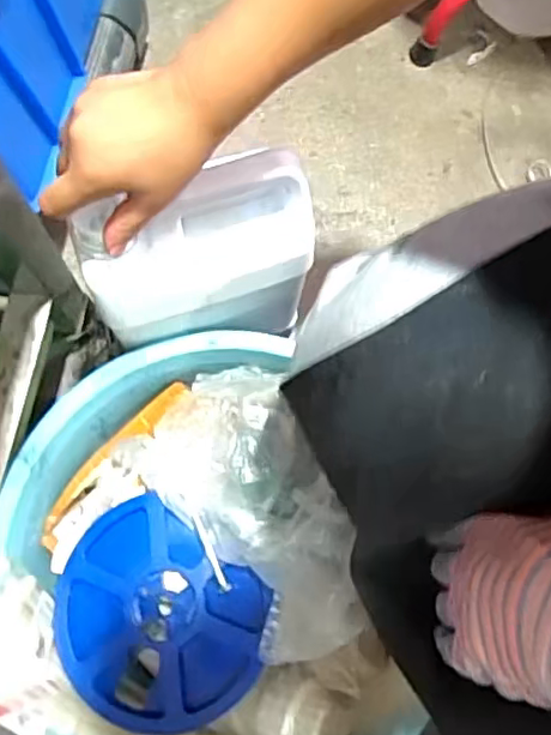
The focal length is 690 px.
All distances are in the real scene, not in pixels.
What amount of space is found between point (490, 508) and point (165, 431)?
293 mm

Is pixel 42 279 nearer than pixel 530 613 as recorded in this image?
No

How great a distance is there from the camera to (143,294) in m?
0.509

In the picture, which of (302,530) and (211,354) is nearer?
(302,530)

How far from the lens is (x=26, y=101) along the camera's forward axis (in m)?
0.593

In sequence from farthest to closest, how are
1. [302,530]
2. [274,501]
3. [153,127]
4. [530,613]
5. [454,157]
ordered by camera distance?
[454,157]
[274,501]
[302,530]
[153,127]
[530,613]

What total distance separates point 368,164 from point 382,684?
531 millimetres

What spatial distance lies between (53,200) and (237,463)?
0.758 feet

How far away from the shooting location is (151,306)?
51.9 centimetres

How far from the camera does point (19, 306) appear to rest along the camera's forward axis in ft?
1.926

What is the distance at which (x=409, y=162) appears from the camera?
0.783m

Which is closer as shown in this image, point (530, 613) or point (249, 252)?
point (530, 613)

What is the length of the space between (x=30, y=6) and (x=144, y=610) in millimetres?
508

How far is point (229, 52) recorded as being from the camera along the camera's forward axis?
14.69 inches

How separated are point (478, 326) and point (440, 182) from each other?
1.655ft

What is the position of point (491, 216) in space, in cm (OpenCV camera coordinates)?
(12.0, -8.5, 38.1)

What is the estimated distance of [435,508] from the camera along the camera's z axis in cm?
35.7

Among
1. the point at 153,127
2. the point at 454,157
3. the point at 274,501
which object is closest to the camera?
the point at 153,127

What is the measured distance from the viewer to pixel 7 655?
20.09 inches

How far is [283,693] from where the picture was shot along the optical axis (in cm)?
53.3

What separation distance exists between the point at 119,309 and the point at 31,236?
0.315 feet

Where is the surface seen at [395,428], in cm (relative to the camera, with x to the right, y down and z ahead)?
(5.6, 2.8, 32.5)

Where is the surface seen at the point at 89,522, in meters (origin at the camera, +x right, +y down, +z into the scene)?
(-0.158, 0.130, 0.591)
